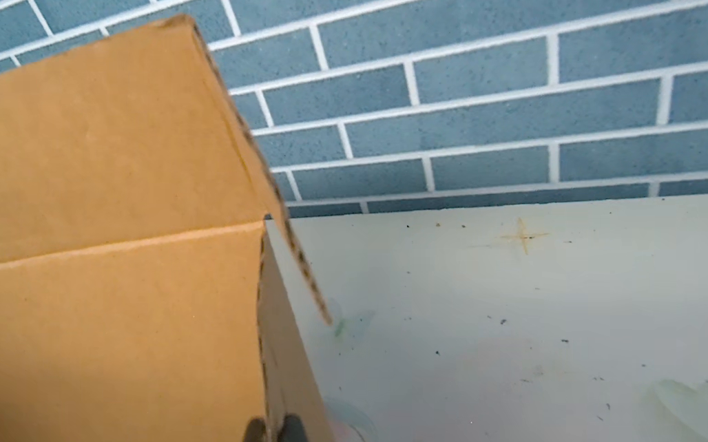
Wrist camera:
At which pixel can you see the box, and how far away, in inches? Format: JSON
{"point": [82, 314], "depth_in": 5.2}
Which sits closer to the camera, point (113,409) or point (605,19), in this frame? Format: JSON
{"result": "point (113,409)"}
